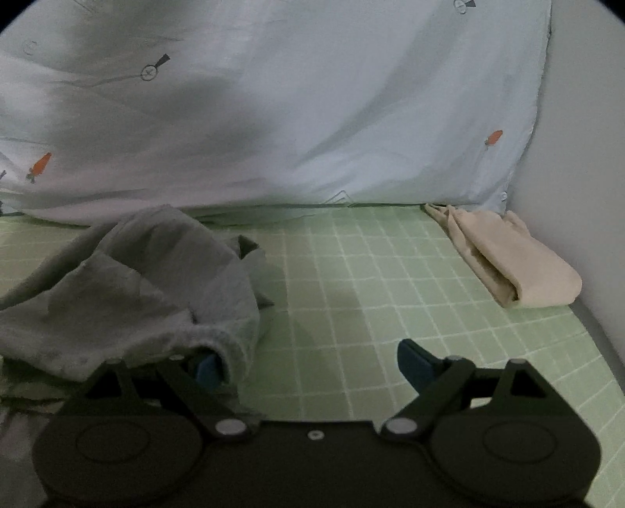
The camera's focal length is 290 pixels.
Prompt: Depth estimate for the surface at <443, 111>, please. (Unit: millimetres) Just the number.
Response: 399

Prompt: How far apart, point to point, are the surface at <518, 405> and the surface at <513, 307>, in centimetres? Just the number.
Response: 33.3

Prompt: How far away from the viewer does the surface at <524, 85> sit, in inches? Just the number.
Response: 14.4

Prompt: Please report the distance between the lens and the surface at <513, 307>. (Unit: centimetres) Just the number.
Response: 32.0

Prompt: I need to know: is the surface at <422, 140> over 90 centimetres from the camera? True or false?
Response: False.

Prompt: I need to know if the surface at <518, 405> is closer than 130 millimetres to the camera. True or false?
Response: True.

